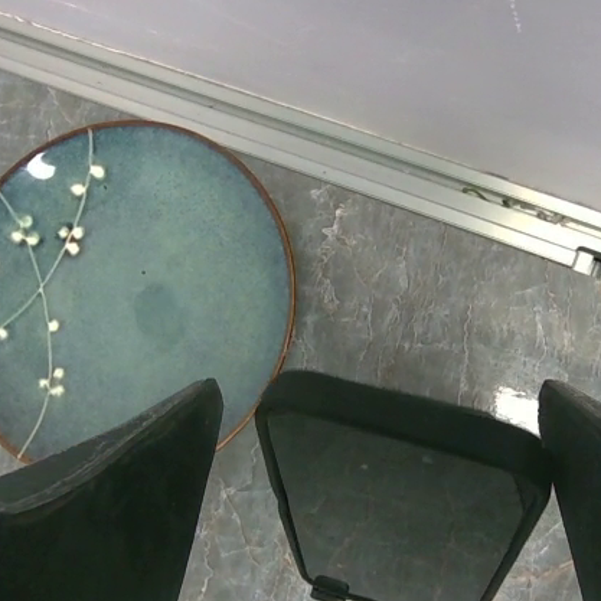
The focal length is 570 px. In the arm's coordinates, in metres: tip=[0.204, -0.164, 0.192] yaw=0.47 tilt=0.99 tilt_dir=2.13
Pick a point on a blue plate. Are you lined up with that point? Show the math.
Blue plate: at (114, 286)
Going straight down, the gripper lands at: (377, 394)
Gap right in the picture: about -0.186 m
Gap up in the picture: about 0.063 m
Picture right, in the arm's axes = (cos(yaw), sin(yaw)) = (cos(0.47), sin(0.47)) = (0.892, 0.453)
Picture up, in the arm's axes = (-sin(yaw), cos(yaw)) = (-0.453, 0.892)
Move = gap right * picture right + gap up * picture up = -0.186 * (0.892, 0.453) + 0.063 * (-0.453, 0.892) = (-0.194, -0.028) m
New position = tip + move = (0.204, -0.164) + (-0.194, -0.028) = (0.010, -0.192) m
Distance to move = sqrt((-0.194)^2 + (-0.028)^2) = 0.196 m
Lined up (within 0.02 m)? 0.196 >= 0.02, so no
